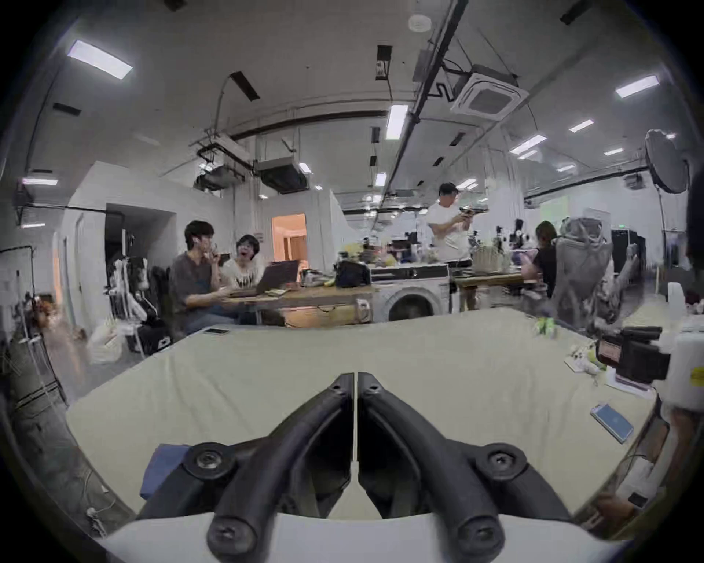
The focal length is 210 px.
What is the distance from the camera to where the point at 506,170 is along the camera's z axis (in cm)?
479.3

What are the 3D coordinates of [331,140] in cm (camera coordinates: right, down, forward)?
(-71.4, -493.0, 619.8)

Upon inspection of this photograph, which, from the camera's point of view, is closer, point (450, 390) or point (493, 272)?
point (450, 390)

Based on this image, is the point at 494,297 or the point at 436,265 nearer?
the point at 436,265

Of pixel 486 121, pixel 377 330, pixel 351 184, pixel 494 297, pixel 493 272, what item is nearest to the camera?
pixel 377 330

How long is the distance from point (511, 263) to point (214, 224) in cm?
635.9

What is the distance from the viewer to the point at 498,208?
5172 millimetres

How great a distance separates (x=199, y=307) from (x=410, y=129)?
480.4 centimetres

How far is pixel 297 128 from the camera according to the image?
17.268 feet

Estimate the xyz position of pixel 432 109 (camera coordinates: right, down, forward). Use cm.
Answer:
(235.4, -508.2, 443.9)

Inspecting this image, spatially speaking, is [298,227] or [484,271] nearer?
[484,271]

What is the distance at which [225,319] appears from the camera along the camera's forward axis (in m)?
1.20

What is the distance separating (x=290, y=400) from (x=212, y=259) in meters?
1.32

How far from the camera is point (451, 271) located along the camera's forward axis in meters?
1.60

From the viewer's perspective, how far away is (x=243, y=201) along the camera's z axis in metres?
5.42

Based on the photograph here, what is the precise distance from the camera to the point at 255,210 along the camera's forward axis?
18.805ft

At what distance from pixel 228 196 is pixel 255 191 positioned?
2.736ft

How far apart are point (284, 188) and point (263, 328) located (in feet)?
18.60

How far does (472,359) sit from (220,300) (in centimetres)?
145.2

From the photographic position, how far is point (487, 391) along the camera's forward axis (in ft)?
1.44

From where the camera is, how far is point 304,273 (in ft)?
5.13

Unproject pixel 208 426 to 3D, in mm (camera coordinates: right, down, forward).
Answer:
(-345, 349, 344)

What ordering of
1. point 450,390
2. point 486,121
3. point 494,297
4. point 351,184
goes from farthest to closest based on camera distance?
1. point 351,184
2. point 486,121
3. point 494,297
4. point 450,390
